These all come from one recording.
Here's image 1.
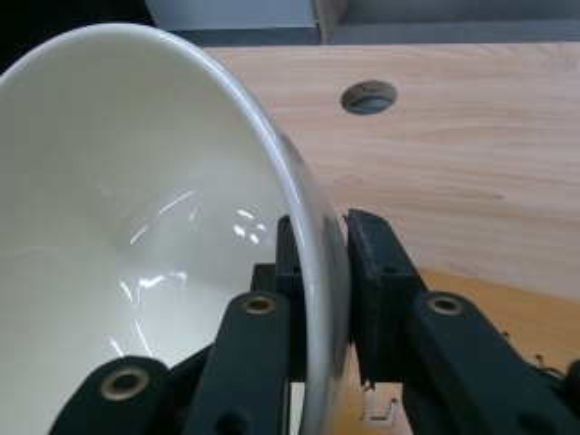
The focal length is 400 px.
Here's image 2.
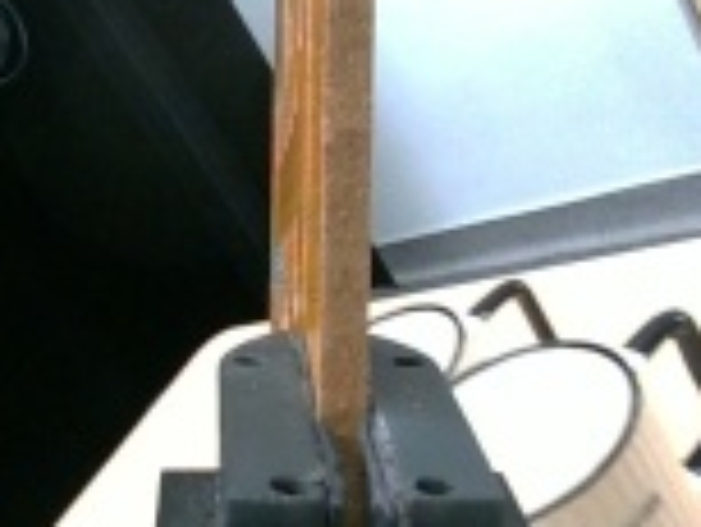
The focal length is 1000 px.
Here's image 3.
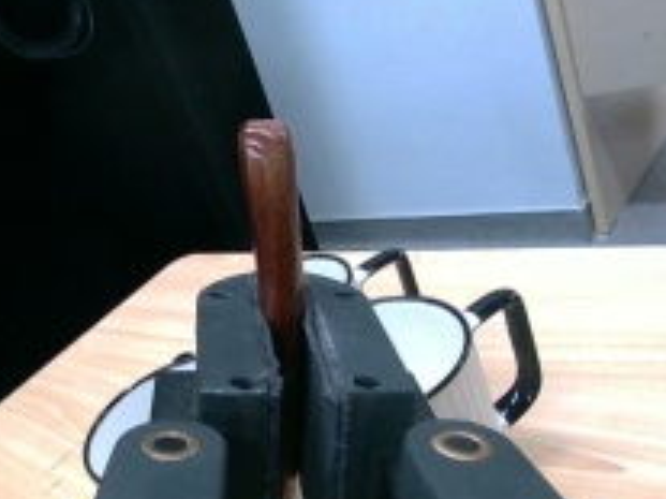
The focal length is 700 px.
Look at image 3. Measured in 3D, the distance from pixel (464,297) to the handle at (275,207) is 40 centimetres.
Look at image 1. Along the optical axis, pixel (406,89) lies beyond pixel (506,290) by 13 centimetres.
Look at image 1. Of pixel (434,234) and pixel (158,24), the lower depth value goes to pixel (434,234).
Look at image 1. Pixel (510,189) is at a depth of 25 centimetres.
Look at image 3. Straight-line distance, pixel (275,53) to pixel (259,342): 180 centimetres.
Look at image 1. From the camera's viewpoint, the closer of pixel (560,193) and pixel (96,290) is pixel (96,290).
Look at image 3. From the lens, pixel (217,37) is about 153 centimetres away.
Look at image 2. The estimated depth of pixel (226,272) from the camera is 182 centimetres.
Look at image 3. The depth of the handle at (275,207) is 10 centimetres.
